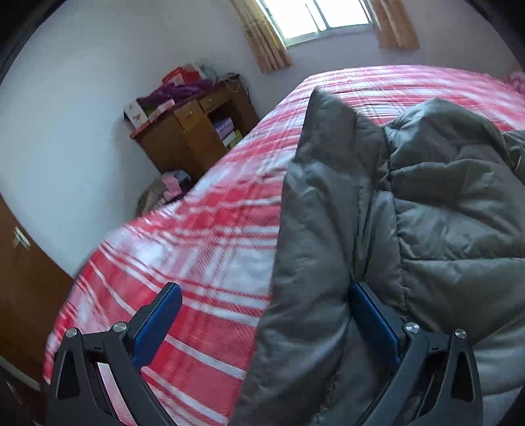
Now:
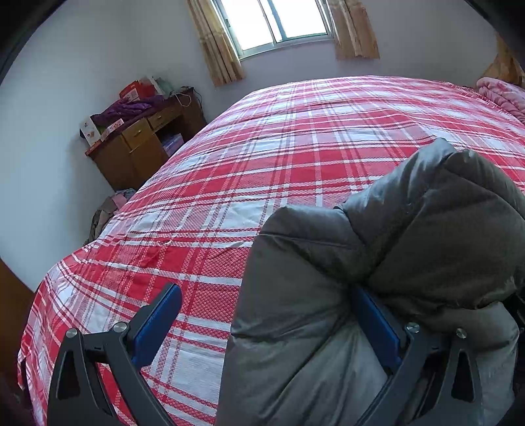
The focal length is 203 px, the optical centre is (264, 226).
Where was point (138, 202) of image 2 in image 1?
[252, 150]
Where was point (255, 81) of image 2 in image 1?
[304, 68]
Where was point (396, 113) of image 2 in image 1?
[466, 98]
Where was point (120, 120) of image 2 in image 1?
[171, 101]
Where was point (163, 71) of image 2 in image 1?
[206, 59]
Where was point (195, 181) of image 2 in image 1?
hidden
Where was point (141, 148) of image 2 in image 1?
[194, 129]
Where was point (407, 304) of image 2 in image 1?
on the gripper
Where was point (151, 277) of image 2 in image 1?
hidden
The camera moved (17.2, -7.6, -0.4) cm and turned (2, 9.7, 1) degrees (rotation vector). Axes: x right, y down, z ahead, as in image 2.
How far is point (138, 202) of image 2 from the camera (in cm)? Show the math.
Same point in image 1: (252, 150)
Lens distortion: too large to triangulate
Estimated depth ≈ 35.3 cm
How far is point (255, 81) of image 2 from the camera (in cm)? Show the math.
Same point in image 1: (304, 68)
Lens distortion: too large to triangulate
Estimated depth ≈ 160.5 cm
